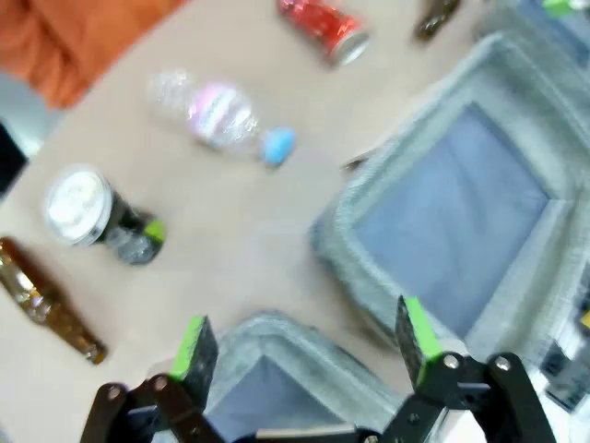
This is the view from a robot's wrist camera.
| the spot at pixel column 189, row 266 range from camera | 12.4 in |
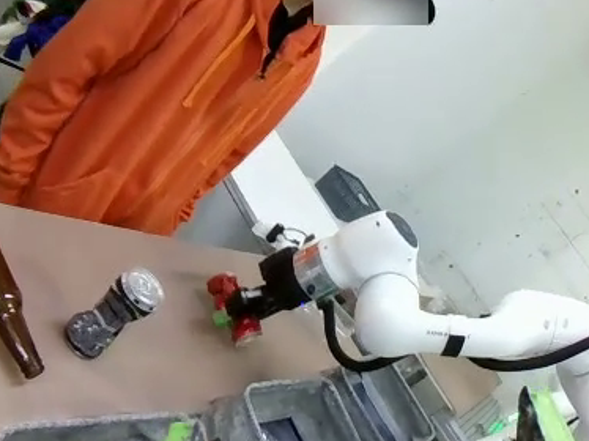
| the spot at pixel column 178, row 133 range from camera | 35.7 in |
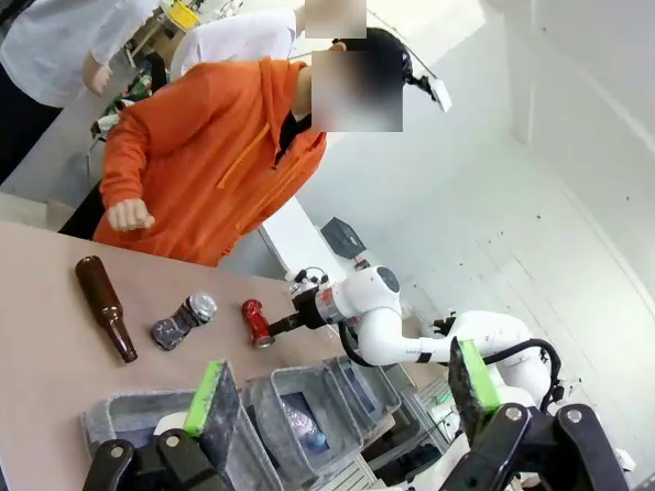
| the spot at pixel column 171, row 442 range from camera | 3.6 in |
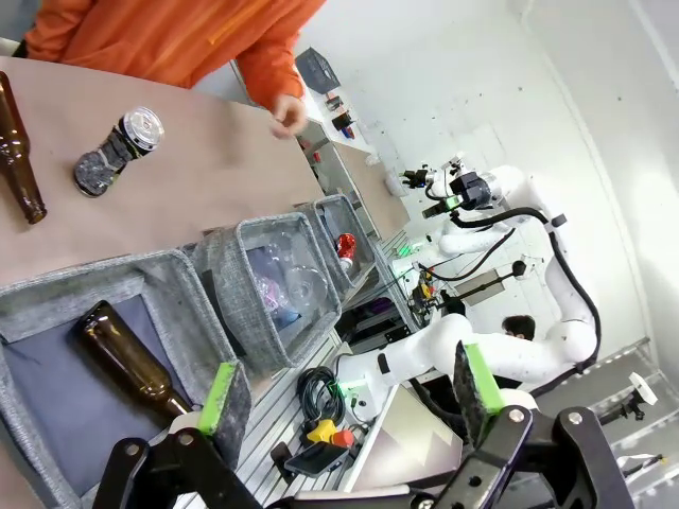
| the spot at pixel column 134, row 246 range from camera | 18.2 in |
